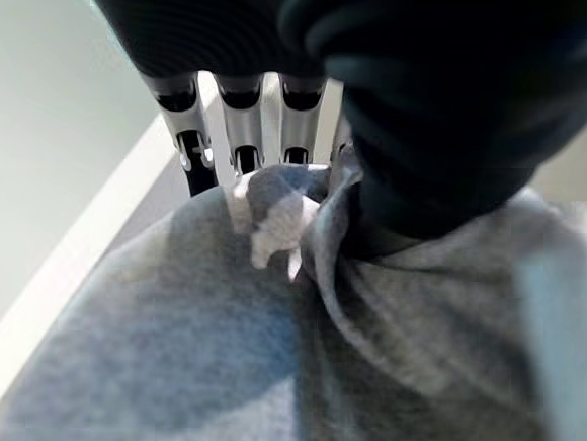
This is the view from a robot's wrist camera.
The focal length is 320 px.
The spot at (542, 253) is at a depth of 6.4 centimeters.
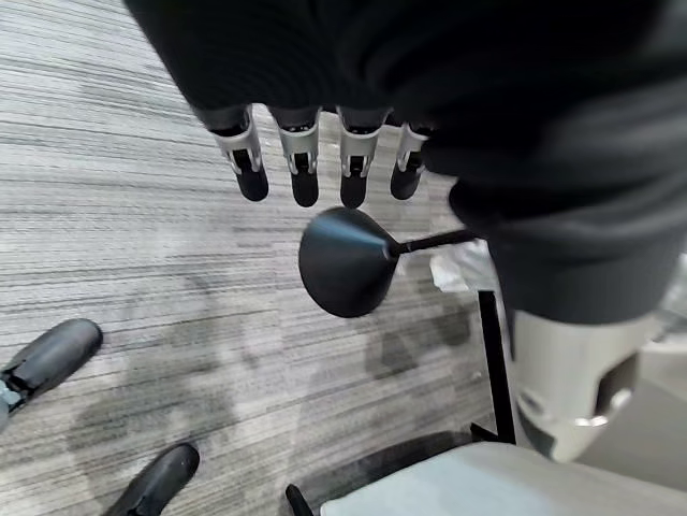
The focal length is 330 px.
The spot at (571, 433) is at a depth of 10.5 centimeters.
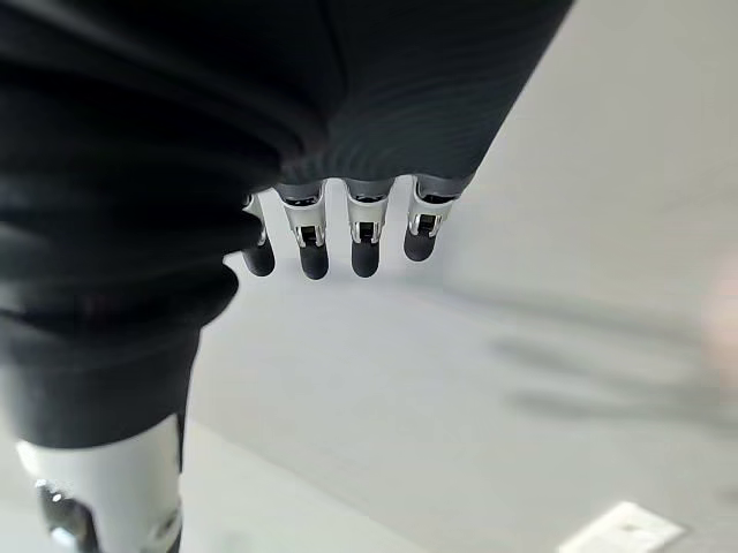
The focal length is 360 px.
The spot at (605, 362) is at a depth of 41.2 centimeters.
